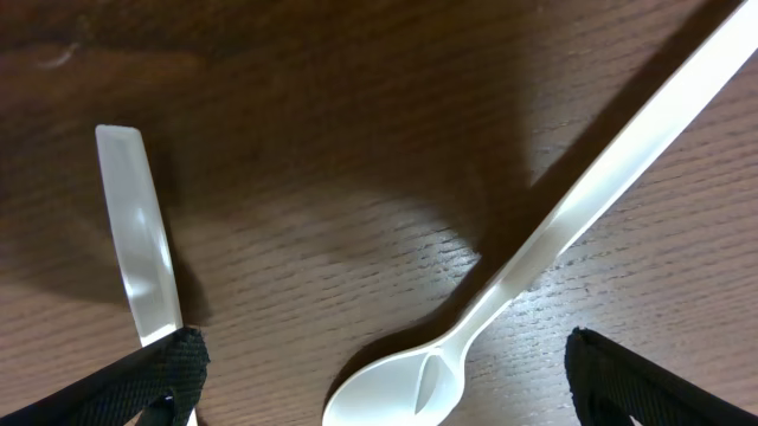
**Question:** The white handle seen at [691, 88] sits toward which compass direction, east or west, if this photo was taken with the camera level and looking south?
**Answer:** west

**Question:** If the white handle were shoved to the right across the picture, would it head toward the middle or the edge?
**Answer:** the edge

